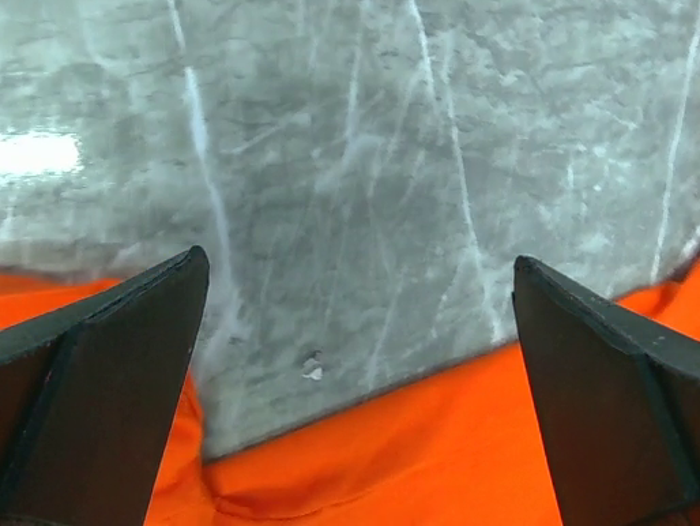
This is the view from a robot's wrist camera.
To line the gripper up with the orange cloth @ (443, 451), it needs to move 4 cm to the right.
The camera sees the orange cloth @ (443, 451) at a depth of 25 cm.
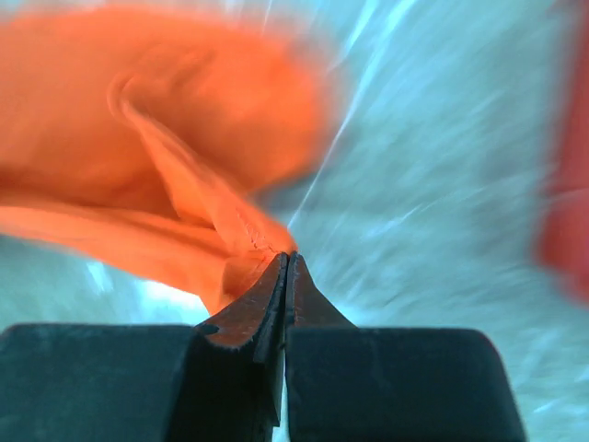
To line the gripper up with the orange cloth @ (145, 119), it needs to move 12 cm to the left.
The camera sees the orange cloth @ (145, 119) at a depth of 29 cm.
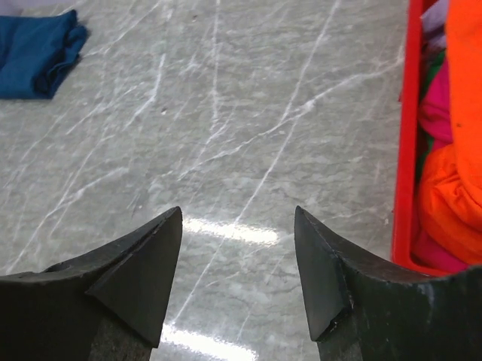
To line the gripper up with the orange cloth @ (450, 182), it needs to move 19 cm to the right.
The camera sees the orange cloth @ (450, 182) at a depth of 27 cm.
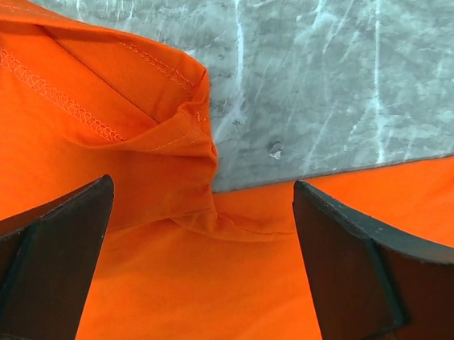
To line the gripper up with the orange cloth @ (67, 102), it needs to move 7 cm to the left.
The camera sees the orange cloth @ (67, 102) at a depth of 17 cm.
